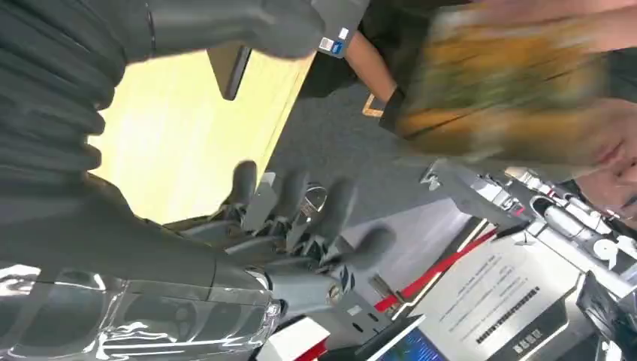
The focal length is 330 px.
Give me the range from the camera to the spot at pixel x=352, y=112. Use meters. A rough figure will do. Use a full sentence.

In this image, the depth of the spot at pixel x=352, y=112 is roughly 2.01 m.

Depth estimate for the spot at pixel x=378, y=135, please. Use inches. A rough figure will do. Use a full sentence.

From the lens, the spot at pixel x=378, y=135 is about 94 in away.

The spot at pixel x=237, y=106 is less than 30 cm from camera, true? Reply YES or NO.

NO

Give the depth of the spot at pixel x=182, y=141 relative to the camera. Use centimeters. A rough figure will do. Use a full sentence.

Along the camera's viewing axis, the spot at pixel x=182, y=141 is 46 cm out.

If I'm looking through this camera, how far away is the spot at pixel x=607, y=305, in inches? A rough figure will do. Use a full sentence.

The estimated depth of the spot at pixel x=607, y=305 from the camera is 156 in.

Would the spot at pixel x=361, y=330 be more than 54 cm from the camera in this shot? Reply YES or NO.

YES

